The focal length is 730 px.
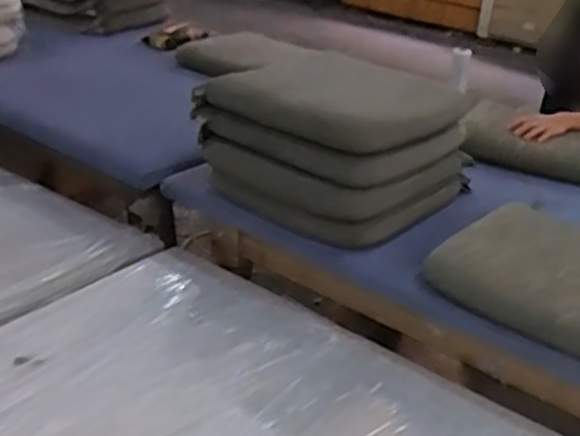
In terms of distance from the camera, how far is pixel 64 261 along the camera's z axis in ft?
5.26

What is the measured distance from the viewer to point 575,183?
1.78m

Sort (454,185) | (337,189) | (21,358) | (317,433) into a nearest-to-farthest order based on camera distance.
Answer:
(317,433) < (21,358) < (337,189) < (454,185)

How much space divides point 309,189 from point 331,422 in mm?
503

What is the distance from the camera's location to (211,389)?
4.075 feet

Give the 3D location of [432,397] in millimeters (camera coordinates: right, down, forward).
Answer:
(252, 317, 1259)

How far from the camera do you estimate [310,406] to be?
123.2 centimetres

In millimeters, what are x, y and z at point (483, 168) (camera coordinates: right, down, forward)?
(485, -124, 1800)

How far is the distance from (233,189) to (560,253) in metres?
0.71

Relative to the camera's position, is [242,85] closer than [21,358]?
No

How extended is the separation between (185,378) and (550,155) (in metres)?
1.10

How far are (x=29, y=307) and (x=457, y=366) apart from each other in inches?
53.77

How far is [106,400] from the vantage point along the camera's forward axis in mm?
1213

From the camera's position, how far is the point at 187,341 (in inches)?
53.56

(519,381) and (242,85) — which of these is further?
(242,85)

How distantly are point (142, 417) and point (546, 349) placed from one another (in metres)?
0.69

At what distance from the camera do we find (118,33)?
2738 mm

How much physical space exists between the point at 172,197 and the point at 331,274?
1.492ft

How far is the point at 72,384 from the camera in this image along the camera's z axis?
126.3 centimetres

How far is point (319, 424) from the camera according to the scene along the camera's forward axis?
119.5cm

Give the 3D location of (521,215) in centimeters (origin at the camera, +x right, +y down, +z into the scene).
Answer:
(47.3, -0.6, 146.1)

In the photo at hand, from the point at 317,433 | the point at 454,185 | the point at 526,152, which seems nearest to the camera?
the point at 317,433

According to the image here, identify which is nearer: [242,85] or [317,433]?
[317,433]
